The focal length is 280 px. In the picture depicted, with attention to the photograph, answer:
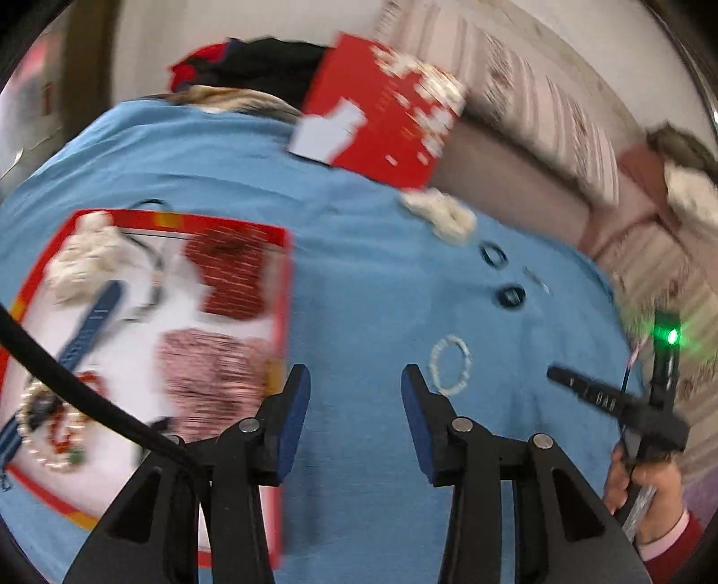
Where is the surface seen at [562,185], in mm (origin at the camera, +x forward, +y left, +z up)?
(503, -513, 288)

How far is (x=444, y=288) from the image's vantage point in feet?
1.015

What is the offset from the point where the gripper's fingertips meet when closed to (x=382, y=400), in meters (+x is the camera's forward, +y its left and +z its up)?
(0.079, -0.020, -0.044)

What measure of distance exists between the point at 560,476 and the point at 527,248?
580 millimetres

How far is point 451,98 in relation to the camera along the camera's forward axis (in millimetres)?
347

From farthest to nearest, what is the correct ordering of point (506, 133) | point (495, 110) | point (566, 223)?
point (566, 223)
point (506, 133)
point (495, 110)

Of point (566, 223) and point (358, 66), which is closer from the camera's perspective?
point (358, 66)

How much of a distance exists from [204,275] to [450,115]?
0.435 meters

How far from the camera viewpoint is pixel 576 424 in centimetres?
25.7

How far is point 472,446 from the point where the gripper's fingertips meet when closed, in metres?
0.074

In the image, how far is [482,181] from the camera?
51.3 centimetres

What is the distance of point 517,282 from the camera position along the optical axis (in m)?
0.391

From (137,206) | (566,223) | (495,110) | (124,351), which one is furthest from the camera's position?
(566,223)

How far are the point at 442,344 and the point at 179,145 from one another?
470 millimetres

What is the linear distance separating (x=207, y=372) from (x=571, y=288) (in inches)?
25.84

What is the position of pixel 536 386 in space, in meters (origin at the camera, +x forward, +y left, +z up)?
(0.275, -0.221, -0.105)

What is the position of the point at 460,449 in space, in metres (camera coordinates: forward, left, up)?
(0.065, -0.029, -0.042)

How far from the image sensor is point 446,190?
1.734 feet

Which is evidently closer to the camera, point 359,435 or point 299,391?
point 299,391

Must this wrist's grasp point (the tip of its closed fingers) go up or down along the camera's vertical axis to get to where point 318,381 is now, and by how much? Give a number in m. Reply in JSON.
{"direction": "down", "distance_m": 0.026}

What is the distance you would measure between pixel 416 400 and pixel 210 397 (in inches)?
4.50

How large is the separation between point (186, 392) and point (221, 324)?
0.229 feet

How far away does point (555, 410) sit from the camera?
0.855ft

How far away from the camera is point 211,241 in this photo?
0.613 ft

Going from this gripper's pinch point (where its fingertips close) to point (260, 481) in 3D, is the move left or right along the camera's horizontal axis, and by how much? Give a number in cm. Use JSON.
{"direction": "left", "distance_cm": 2.7}

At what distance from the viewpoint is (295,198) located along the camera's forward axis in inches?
12.67

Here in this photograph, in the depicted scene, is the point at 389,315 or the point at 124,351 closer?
the point at 124,351
